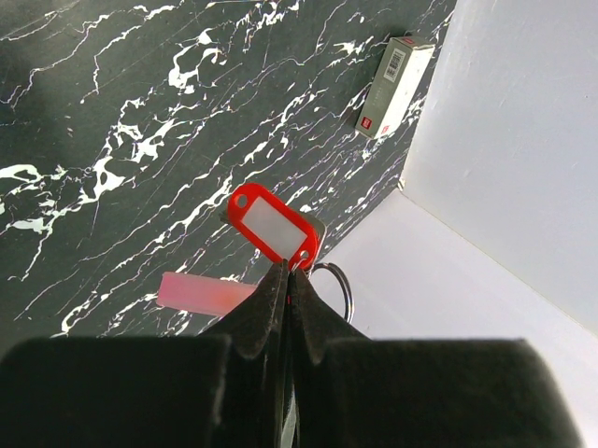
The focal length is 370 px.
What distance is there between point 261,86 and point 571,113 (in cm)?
44.3

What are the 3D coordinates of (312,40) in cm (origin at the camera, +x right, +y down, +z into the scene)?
(1.7, -15.6, 30.5)

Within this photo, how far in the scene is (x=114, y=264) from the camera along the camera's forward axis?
300 millimetres

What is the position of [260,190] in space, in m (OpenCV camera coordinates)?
(-0.015, -0.016, 0.167)

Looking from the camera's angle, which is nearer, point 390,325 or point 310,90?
point 310,90

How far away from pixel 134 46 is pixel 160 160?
3.30 inches

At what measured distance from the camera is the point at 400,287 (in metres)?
0.760

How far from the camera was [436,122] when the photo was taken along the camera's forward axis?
0.654 m

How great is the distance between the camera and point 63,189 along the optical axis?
0.223m

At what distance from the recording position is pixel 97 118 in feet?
0.692

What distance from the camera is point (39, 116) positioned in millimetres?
187

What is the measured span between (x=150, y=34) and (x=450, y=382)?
0.229 meters

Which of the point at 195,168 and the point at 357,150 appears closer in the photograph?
the point at 195,168

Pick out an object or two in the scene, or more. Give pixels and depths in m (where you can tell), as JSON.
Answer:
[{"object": "red key", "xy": [272, 224], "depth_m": 0.160}, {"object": "keyring", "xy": [347, 286]}]

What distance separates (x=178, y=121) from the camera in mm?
257

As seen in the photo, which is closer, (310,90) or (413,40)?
(310,90)

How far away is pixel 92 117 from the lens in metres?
0.208
